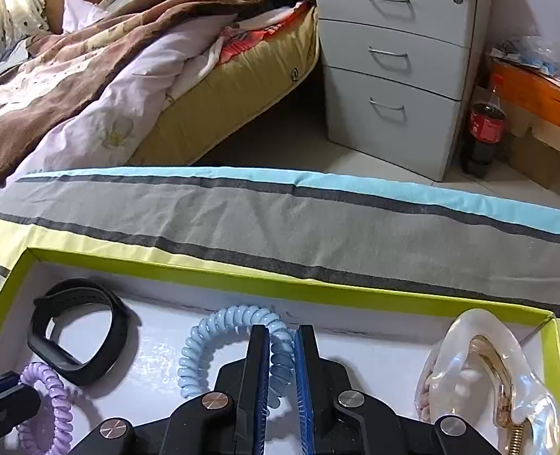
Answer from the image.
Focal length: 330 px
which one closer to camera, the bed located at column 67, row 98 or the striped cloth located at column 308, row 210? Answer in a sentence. Of the bed located at column 67, row 98 and the striped cloth located at column 308, row 210, the one in front from the camera's view is the striped cloth.
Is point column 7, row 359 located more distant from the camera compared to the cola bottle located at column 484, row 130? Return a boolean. false
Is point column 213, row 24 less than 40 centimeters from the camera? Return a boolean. false
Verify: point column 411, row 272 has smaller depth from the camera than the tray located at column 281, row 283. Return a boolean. false
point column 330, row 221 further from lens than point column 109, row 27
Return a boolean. false
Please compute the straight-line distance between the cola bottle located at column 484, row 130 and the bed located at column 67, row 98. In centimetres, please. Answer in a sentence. The bed located at column 67, row 98 lies at a distance from the cola bottle located at column 484, row 130 of about 101.6 centimeters.
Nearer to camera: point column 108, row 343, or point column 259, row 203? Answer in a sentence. In the depth comparison of point column 108, row 343 and point column 259, row 203, the closer one is point column 108, row 343.
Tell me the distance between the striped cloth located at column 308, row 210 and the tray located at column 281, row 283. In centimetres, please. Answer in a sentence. The distance from the striped cloth located at column 308, row 210 to the tray located at column 281, row 283 is 7.0 centimeters.
